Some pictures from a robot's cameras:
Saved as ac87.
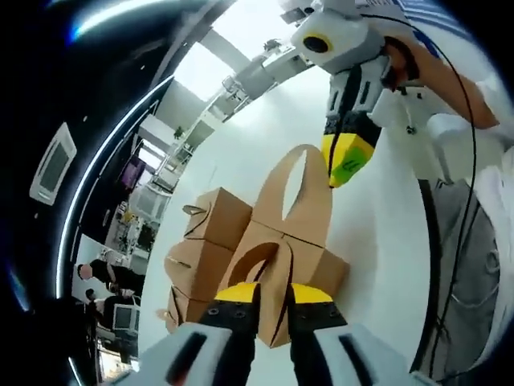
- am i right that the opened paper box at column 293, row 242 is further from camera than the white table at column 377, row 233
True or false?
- false
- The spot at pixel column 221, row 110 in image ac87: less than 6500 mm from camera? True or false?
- true
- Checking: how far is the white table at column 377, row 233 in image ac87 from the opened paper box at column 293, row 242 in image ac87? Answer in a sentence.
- Between the white table at column 377, row 233 in image ac87 and the opened paper box at column 293, row 242 in image ac87, the distance is 107 mm.
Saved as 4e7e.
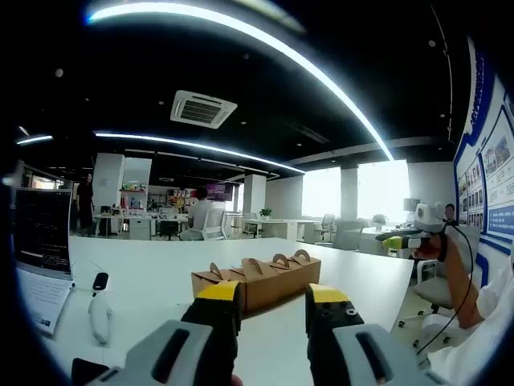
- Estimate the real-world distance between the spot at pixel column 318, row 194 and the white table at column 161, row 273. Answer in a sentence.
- The spot at pixel column 318, row 194 and the white table at column 161, row 273 sit about 5270 mm from each other.
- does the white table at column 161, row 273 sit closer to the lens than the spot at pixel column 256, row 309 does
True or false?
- false
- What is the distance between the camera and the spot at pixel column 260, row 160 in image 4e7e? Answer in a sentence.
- Measured from the camera, the spot at pixel column 260, row 160 in image 4e7e is 4783 mm away.
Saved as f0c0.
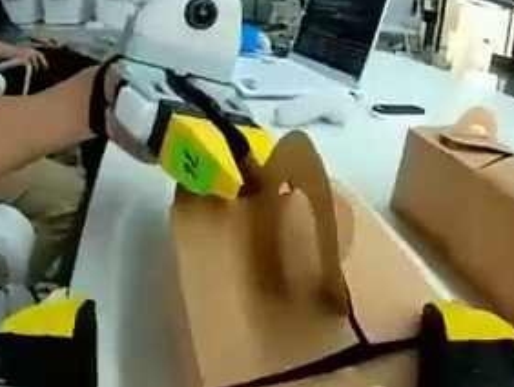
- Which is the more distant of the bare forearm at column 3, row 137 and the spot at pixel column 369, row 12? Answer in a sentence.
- From the camera's viewpoint, the farther of the bare forearm at column 3, row 137 and the spot at pixel column 369, row 12 is the spot at pixel column 369, row 12.
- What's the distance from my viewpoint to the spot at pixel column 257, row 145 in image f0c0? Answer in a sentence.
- The distance between the camera and the spot at pixel column 257, row 145 in image f0c0 comes out to 182 mm.
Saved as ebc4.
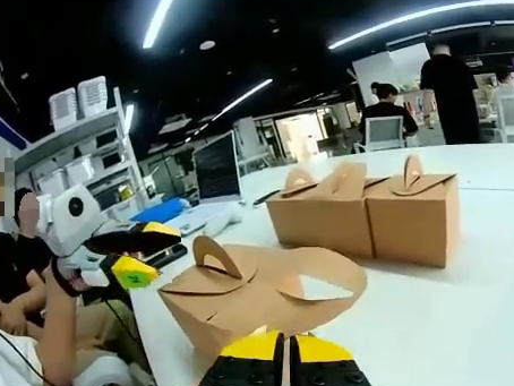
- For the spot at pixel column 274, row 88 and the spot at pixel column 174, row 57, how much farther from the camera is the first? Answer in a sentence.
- The range offset of the spot at pixel column 274, row 88 beyond the spot at pixel column 174, row 57 is 2247 mm.
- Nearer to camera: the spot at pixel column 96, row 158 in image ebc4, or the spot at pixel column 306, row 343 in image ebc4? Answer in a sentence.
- Between the spot at pixel column 96, row 158 in image ebc4 and the spot at pixel column 306, row 343 in image ebc4, the one closer to the camera is the spot at pixel column 306, row 343 in image ebc4.
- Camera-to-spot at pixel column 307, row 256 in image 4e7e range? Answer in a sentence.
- In camera coordinates, the spot at pixel column 307, row 256 in image 4e7e has a depth of 528 mm.
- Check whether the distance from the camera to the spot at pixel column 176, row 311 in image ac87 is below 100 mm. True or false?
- false
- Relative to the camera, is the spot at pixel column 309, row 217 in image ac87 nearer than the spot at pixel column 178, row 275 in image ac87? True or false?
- true
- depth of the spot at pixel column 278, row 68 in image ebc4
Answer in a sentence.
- The z-distance from the camera to the spot at pixel column 278, row 68 in image ebc4 is 4463 mm.
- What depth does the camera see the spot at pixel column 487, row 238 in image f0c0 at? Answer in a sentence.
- From the lens, the spot at pixel column 487, row 238 in image f0c0 is about 243 mm away.
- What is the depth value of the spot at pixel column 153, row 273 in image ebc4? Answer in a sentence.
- The range from the camera to the spot at pixel column 153, row 273 in image ebc4 is 190 mm.
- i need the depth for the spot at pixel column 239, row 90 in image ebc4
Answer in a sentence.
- In camera coordinates, the spot at pixel column 239, row 90 in image ebc4 has a depth of 5059 mm.
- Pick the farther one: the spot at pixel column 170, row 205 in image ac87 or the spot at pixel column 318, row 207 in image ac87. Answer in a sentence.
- Comparing how far the spot at pixel column 170, row 205 in image ac87 and the spot at pixel column 318, row 207 in image ac87 are from the camera, the farther is the spot at pixel column 170, row 205 in image ac87.
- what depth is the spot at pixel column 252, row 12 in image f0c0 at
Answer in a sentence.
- The camera is separated from the spot at pixel column 252, row 12 in image f0c0 by 5354 mm.
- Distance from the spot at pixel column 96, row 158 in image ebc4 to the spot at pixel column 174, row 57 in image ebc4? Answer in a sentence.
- The real-world distance between the spot at pixel column 174, row 57 in image ebc4 and the spot at pixel column 96, row 158 in image ebc4 is approximately 1842 mm.
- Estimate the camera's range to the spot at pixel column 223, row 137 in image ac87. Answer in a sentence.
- Looking through the camera, the spot at pixel column 223, row 137 in image ac87 is about 765 mm away.
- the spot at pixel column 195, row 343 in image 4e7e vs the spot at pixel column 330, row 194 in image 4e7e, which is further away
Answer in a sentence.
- Of the two, the spot at pixel column 195, row 343 in image 4e7e and the spot at pixel column 330, row 194 in image 4e7e, the farther is the spot at pixel column 330, row 194 in image 4e7e.
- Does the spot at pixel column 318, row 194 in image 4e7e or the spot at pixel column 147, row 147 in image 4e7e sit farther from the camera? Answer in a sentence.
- Between the spot at pixel column 318, row 194 in image 4e7e and the spot at pixel column 147, row 147 in image 4e7e, the more distant from the lens is the spot at pixel column 318, row 194 in image 4e7e.
